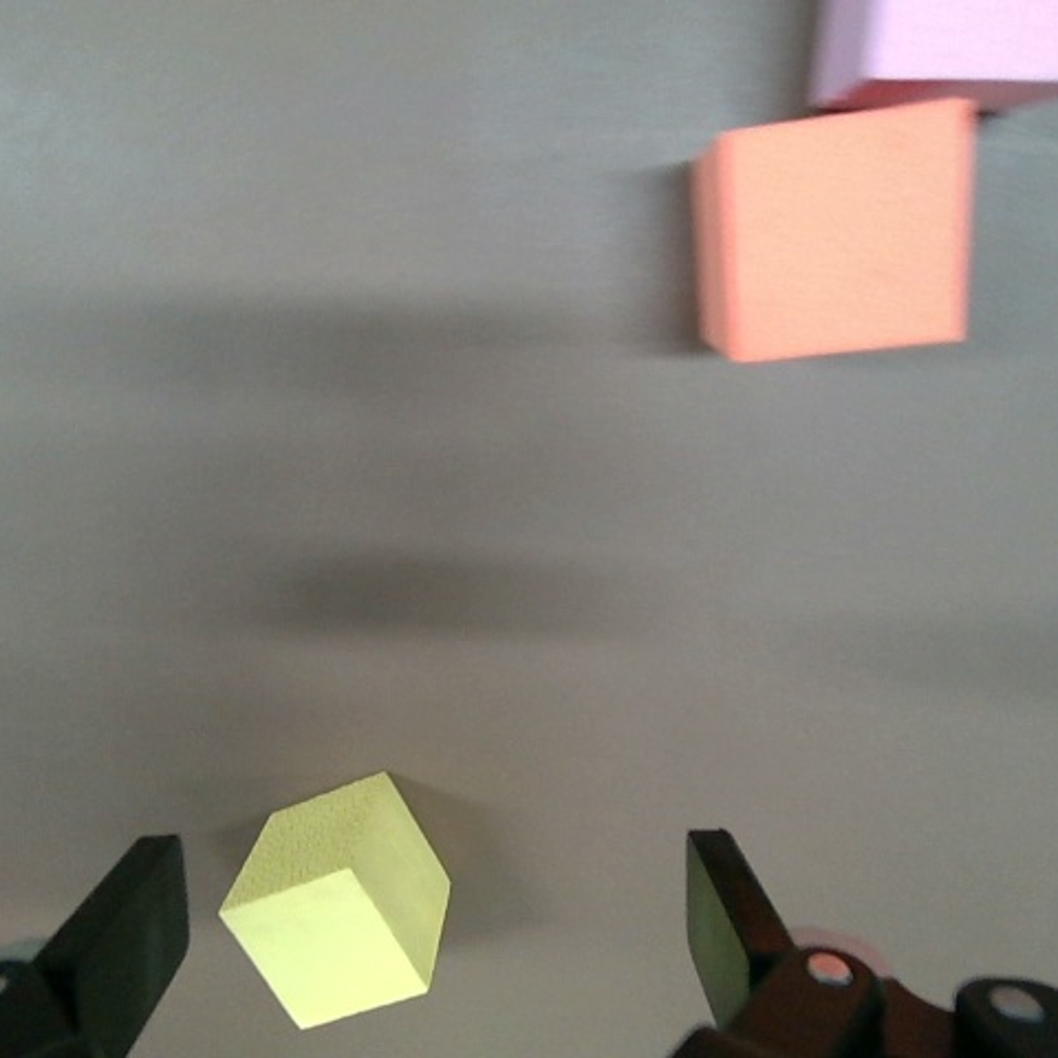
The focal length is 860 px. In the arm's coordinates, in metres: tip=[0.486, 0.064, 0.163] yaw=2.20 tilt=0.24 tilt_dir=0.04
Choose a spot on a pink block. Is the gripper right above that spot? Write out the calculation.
Pink block: pixel (997, 54)
Where the gripper would land: (521, 551)
Error right in the image: about 0.123 m
Error up in the image: about 0.153 m
Image right, in the arm's axes = (cos(yaw), sin(yaw)) = (cos(2.20), sin(2.20)) = (-0.589, 0.808)
Image up, in the arm's axes = (-sin(yaw), cos(yaw)) = (-0.808, -0.589)
Move = error right * image right + error up * image up = 0.123 * (-0.589, 0.808) + 0.153 * (-0.808, -0.589) = (-0.196, 0.009) m
Goal = tip + move = (0.486, 0.064) + (-0.196, 0.009) = (0.290, 0.073) m
Distance to move = sqrt((-0.196)^2 + 0.009^2) = 0.196 m
Lined up (within 0.02 m)? 0.196 >= 0.02, so no
